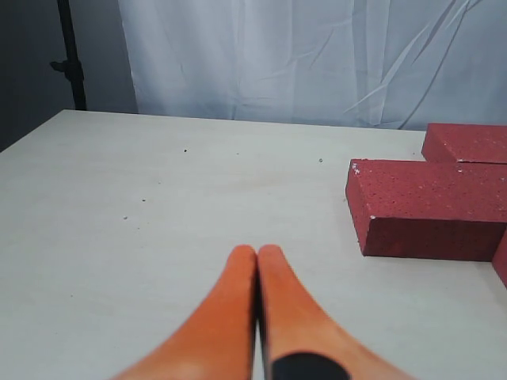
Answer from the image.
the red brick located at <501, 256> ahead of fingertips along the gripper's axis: 22.5 centimeters
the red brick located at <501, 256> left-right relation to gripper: right
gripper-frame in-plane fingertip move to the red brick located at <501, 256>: right 23.7 centimeters, down 13.7 centimeters
